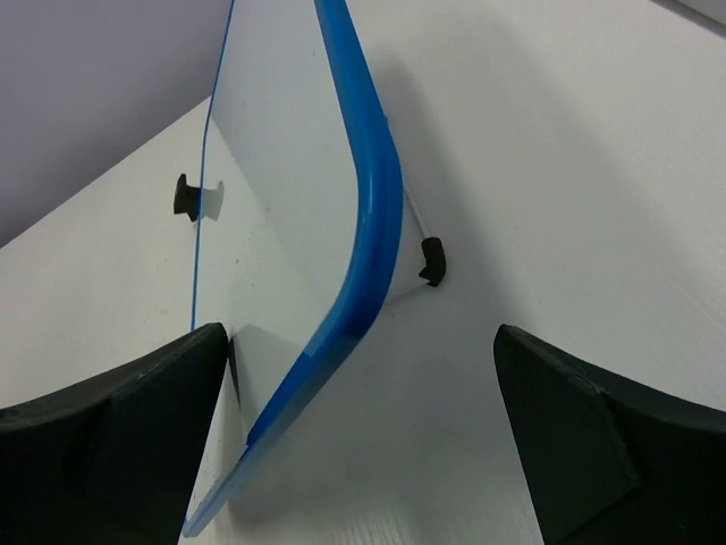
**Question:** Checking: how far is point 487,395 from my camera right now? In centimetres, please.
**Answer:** 19.0 centimetres

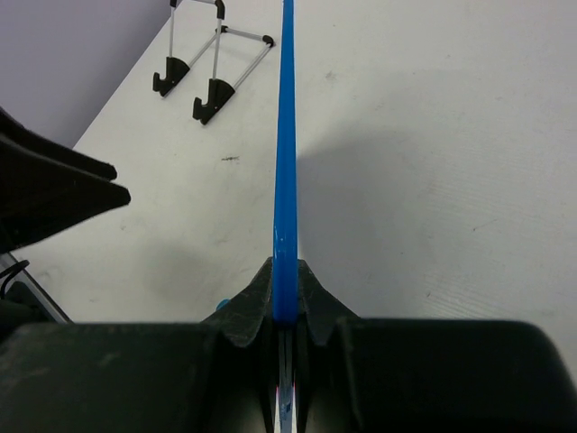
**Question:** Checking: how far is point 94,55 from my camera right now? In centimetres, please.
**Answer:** 72.5 centimetres

